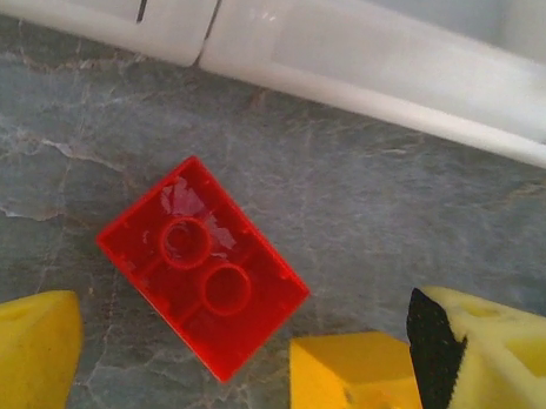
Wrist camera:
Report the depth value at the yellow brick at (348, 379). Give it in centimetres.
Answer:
It's about 11.1 cm away.
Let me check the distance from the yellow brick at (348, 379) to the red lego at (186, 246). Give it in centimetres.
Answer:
Roughly 5.1 cm.
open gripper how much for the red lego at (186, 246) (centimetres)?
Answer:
Something like 3.1 cm.
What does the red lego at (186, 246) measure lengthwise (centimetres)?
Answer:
I'd say 4.7 cm.
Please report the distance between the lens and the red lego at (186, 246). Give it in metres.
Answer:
Roughly 0.118 m from the viewpoint.
